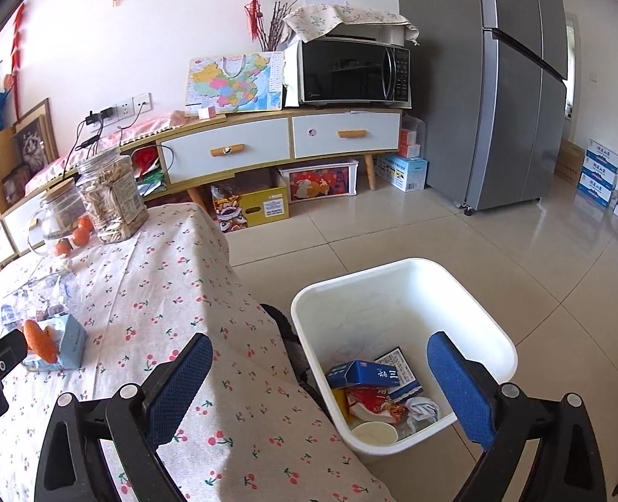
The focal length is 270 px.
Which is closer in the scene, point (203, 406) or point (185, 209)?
point (203, 406)

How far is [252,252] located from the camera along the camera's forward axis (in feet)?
2.83

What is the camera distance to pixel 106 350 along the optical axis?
0.20 meters

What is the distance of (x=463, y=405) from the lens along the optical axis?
65 millimetres

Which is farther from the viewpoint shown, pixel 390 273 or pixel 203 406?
pixel 390 273

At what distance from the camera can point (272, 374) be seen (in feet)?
0.97

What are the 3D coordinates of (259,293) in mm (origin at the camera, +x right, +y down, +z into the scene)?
(-134, 115, 706)

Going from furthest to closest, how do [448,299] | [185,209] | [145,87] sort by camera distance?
[145,87] > [185,209] > [448,299]

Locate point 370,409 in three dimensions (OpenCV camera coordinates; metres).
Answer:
(0.104, 0.271, 0.386)

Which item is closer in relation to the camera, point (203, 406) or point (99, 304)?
point (203, 406)

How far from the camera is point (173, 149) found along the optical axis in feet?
2.64

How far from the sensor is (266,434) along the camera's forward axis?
0.644 feet

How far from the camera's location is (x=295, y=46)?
730 millimetres

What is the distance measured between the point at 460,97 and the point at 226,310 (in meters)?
1.11

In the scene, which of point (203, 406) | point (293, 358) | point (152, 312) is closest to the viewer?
point (203, 406)

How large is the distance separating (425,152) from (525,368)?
1041mm

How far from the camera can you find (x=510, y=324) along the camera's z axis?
0.53 meters

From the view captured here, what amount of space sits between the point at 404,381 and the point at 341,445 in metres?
0.23

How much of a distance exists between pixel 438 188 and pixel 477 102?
473mm

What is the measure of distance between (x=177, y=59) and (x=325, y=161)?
0.83 meters

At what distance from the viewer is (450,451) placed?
32.6 centimetres

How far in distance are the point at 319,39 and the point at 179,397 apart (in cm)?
100.2

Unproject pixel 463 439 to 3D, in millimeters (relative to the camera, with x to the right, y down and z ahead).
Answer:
(286, 351, 339)
